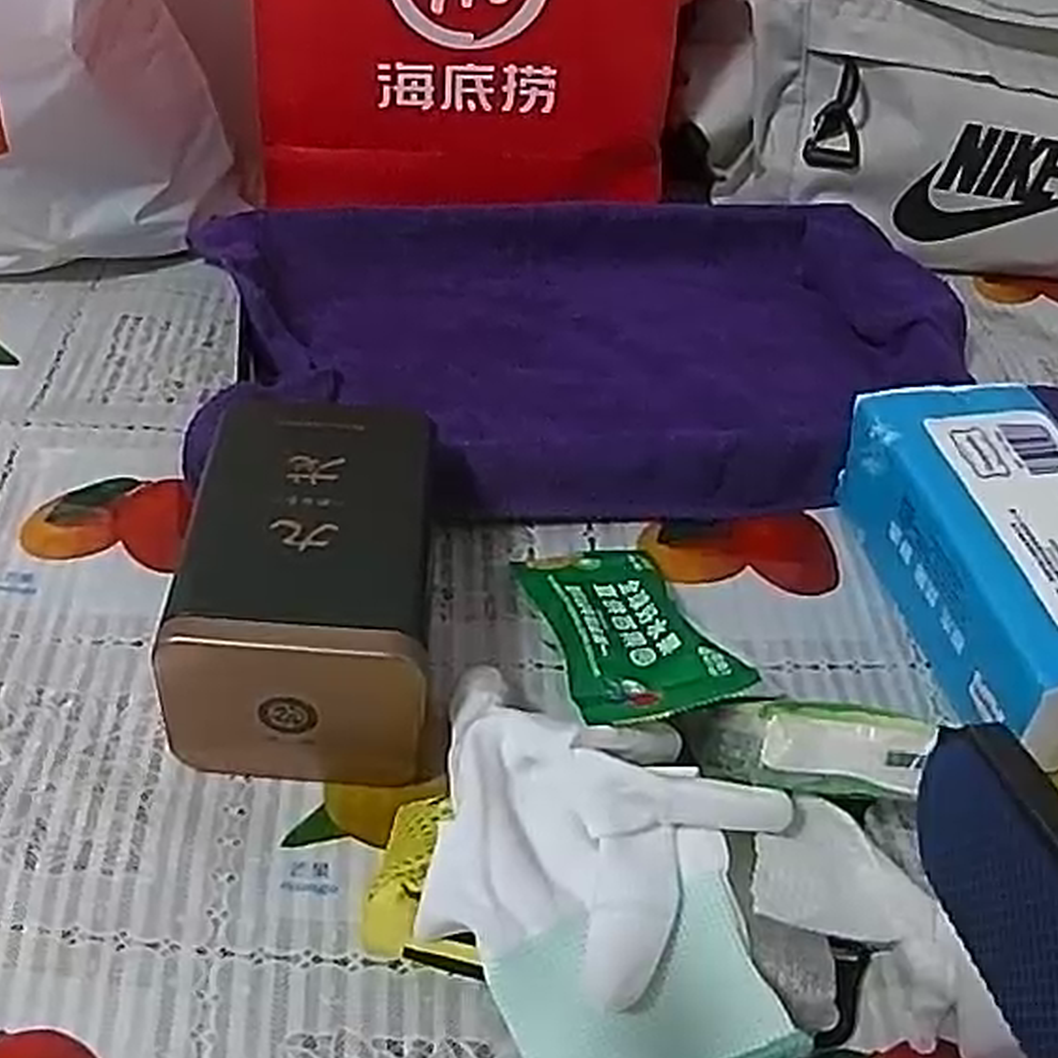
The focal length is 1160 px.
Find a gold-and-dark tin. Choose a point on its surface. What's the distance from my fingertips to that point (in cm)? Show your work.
Where the fingertips would meet: at (437, 703), depth ≈ 13.1 cm
Gold-and-dark tin: at (299, 592), depth ≈ 34.1 cm
Forward = object depth - fingertip depth = 34.1 - 13.1 = 21.0 cm
Right of the fingertips ≈ -4.1 cm
Down from the fingertips ≈ 2.2 cm
Distance = √(forward² + right² + down²) = √(21.0² + (-4.1)² + 2.2²) = 21.5 cm
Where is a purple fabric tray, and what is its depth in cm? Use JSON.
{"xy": [574, 335], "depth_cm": 57.2}
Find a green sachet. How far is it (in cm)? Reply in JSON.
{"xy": [617, 647], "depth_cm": 37.2}
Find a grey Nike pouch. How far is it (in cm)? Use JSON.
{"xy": [948, 121], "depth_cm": 60.7}
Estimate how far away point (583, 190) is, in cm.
64.5
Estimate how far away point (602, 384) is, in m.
0.537
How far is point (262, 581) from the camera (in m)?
0.345
